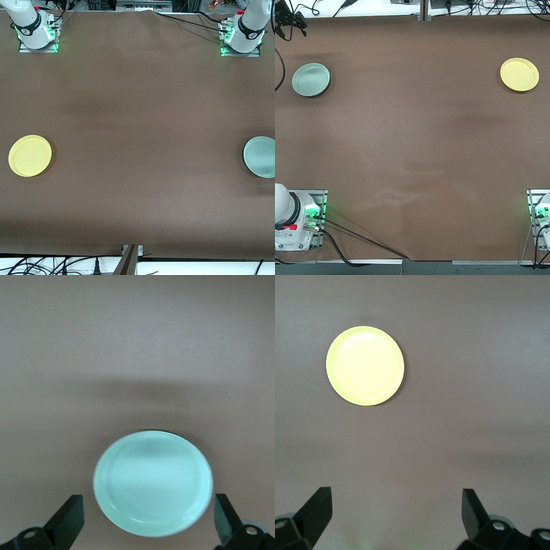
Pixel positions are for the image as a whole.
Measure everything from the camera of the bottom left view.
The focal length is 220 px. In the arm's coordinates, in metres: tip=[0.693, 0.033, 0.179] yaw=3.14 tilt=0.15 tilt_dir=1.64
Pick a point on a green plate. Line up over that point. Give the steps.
Green plate: pixel (153, 483)
Where the gripper would land: (154, 426)
Gap right in the image ~ -0.005 m
Gap up in the image ~ -0.097 m
Image right, in the arm's axes = (cos(yaw), sin(yaw)) = (cos(3.14), sin(3.14)) = (-1.000, 0.002)
Image up, in the arm's axes = (-sin(yaw), cos(yaw)) = (-0.002, -1.000)
Move = gap right * image right + gap up * image up = -0.005 * (-1.000, 0.002) + (-0.097) * (-0.002, -1.000) = (0.005, 0.097) m
Target = tip + move = (0.693, 0.033) + (0.005, 0.097) = (0.698, 0.130) m
Distance to move = sqrt(0.005**2 + 0.097**2) = 0.097 m
Lined up already (within 0.02 m)? 0.097 >= 0.02, so no
